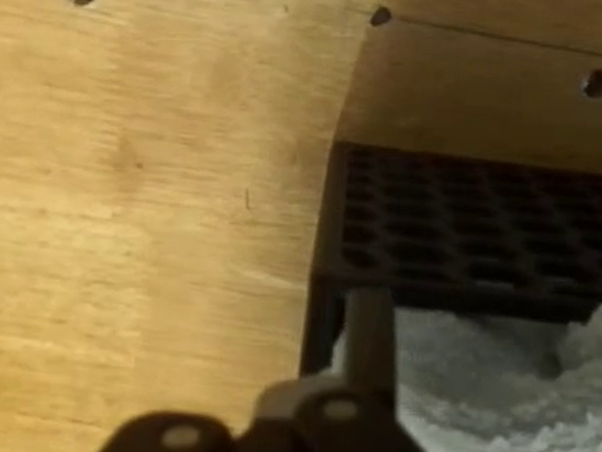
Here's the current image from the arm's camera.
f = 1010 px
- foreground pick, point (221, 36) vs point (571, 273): Point (571, 273).
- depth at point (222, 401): 0.344 m.
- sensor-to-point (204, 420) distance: 0.122 m.
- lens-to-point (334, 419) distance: 0.121 m.
